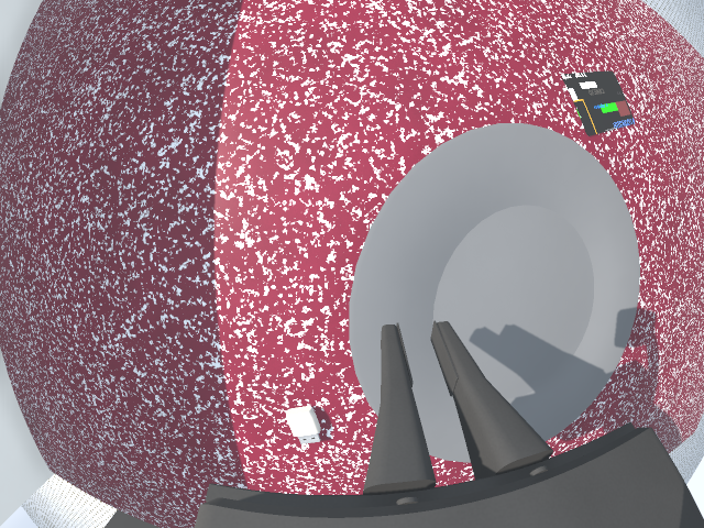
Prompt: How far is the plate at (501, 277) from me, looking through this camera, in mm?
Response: 171 mm.

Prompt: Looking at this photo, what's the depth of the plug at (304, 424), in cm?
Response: 17.5 cm.

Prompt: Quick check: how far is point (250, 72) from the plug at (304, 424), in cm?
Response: 23.4 cm.

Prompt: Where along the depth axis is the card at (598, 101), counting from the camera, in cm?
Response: 16.1 cm.

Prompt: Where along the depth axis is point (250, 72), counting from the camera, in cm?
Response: 15.7 cm.

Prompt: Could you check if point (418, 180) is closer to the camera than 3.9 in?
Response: No.

